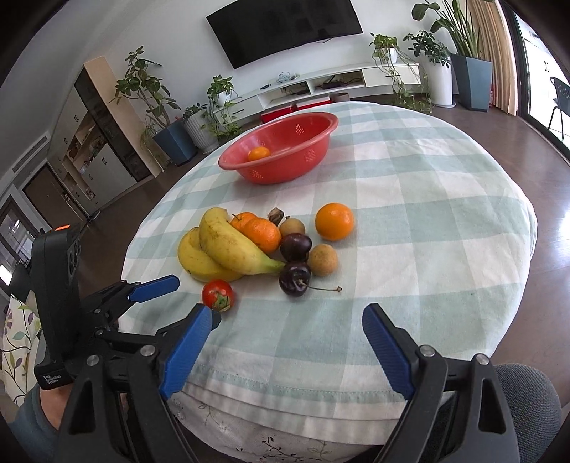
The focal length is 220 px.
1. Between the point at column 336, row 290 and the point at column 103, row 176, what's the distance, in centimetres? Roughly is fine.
~446cm
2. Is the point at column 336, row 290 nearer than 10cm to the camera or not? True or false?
False
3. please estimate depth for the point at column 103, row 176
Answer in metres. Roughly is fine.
~2.79m
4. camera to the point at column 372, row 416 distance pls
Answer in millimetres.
~95mm
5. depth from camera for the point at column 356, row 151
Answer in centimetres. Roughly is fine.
~30cm
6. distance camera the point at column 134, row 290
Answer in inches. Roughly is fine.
~7in
